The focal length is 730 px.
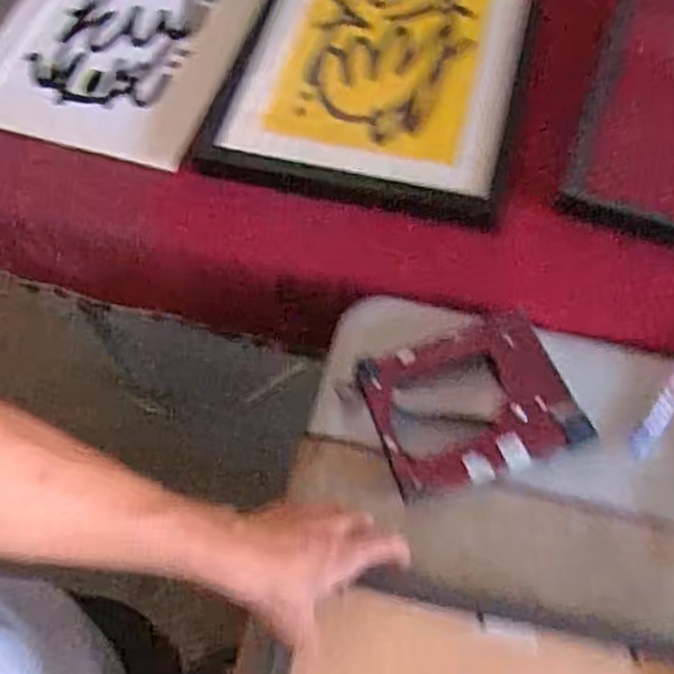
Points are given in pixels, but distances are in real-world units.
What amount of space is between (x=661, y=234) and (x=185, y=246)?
1.564 feet

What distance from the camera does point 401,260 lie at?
730 millimetres

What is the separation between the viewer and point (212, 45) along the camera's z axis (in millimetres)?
822

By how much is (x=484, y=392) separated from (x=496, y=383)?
0.044ft

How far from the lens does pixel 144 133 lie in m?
0.76

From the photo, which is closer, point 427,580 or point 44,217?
point 427,580

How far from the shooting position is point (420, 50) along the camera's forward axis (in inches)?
30.62

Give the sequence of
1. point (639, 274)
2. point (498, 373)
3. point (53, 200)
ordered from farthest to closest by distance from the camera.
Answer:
point (53, 200) > point (639, 274) > point (498, 373)

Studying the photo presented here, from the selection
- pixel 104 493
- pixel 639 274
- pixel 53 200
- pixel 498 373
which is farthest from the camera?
pixel 53 200

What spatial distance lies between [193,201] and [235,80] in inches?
6.44

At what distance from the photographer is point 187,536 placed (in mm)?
444

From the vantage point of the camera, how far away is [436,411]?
1.989ft

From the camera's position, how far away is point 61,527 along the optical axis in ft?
1.32

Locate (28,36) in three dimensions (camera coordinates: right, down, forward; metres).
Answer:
(-0.368, -0.359, 0.837)

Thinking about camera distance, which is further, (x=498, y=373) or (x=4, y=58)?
(x=4, y=58)

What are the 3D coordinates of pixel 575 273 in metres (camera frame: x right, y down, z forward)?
(0.231, -0.063, 0.708)

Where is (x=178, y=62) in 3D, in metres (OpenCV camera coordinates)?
(-0.182, -0.315, 0.811)

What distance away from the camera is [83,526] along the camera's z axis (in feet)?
1.35

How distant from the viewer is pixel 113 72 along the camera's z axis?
0.81 metres

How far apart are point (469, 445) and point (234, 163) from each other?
1.184ft

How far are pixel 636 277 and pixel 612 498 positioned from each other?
223 millimetres

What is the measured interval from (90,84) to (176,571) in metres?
0.58
